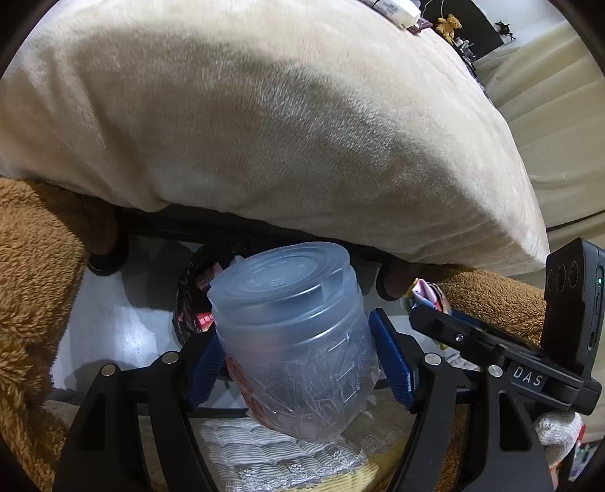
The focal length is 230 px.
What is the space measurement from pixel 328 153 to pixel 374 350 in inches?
3.85

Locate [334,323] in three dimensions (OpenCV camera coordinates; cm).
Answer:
(0.9, 2.2, 7.0)

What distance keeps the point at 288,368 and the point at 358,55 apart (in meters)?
0.135

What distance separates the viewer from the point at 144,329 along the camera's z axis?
0.374m

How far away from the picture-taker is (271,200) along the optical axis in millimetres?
164

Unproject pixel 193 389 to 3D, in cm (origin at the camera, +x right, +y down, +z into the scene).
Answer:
(-3.6, 4.5, 6.1)

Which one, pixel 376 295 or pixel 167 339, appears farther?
pixel 376 295

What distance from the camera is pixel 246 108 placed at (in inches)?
3.26

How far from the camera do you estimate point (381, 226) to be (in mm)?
205

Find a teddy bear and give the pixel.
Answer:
[447,25]

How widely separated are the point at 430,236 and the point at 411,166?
0.423 ft

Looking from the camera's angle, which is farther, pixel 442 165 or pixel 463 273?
pixel 463 273

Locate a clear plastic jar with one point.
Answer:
(295, 336)

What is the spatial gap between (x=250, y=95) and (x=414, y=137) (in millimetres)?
87

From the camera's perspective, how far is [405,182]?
0.136 meters

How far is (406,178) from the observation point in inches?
5.21

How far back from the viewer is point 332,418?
0.243 feet

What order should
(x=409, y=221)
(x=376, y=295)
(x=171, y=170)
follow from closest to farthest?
1. (x=171, y=170)
2. (x=409, y=221)
3. (x=376, y=295)

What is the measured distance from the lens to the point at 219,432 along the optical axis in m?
0.243
